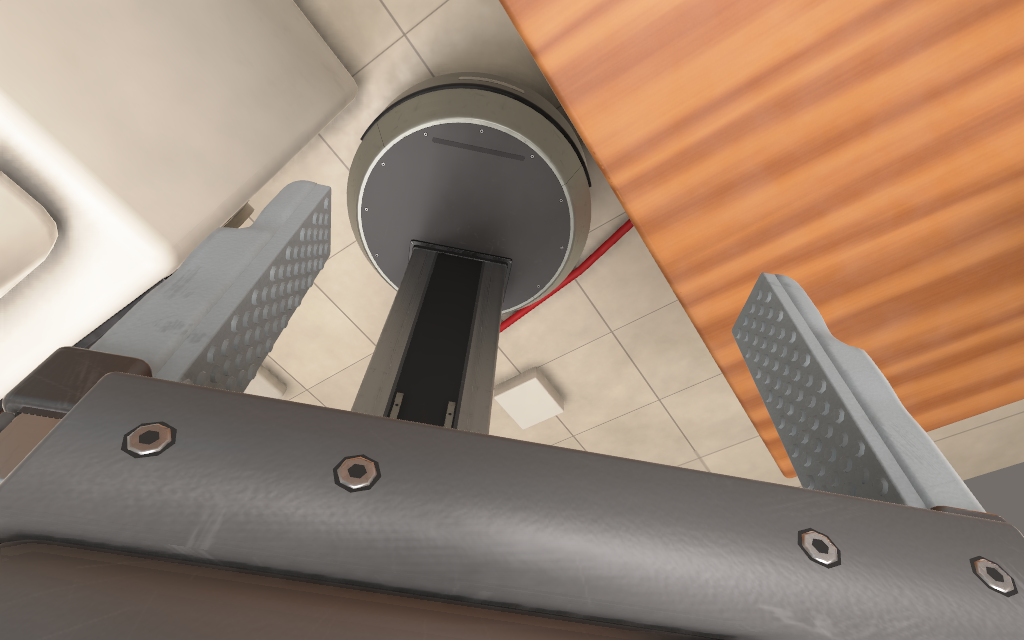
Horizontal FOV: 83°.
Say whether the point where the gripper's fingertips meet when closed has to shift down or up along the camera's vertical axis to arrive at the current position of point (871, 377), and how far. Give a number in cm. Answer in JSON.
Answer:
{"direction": "down", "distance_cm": 2.7}

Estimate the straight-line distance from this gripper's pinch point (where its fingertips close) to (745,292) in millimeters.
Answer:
505

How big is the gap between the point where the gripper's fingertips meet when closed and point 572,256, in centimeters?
117.3

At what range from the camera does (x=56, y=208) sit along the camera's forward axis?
613mm

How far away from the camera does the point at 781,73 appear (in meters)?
0.477

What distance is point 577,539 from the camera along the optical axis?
2.28 inches

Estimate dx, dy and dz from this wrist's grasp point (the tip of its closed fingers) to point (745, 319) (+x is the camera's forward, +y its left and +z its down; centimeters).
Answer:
(0.1, -5.3, 1.5)

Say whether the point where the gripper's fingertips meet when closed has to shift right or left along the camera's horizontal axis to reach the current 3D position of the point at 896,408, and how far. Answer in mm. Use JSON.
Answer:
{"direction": "right", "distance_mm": 65}

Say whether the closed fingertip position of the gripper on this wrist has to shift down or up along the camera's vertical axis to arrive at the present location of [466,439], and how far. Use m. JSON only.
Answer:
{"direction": "down", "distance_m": 0.029}

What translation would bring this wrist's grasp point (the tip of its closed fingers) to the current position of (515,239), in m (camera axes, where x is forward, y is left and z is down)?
(1.119, 0.001, -0.162)

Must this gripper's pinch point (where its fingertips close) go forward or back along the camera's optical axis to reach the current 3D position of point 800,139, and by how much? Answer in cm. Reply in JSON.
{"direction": "forward", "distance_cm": 35.6}

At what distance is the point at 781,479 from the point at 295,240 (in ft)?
7.381

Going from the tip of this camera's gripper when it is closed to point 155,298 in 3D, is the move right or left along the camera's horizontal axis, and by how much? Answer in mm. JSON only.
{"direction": "left", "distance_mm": 67}

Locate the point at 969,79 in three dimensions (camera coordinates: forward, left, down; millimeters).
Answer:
(474, -376, -198)

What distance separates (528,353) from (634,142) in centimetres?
128.8

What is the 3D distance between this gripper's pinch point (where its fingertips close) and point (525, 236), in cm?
112.7

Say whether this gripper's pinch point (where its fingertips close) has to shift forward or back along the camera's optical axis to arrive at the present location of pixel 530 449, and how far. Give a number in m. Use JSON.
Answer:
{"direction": "back", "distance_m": 0.085}

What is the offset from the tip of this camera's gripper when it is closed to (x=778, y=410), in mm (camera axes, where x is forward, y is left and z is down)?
(-21, -52, 36)

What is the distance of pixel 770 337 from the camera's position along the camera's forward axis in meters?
0.140
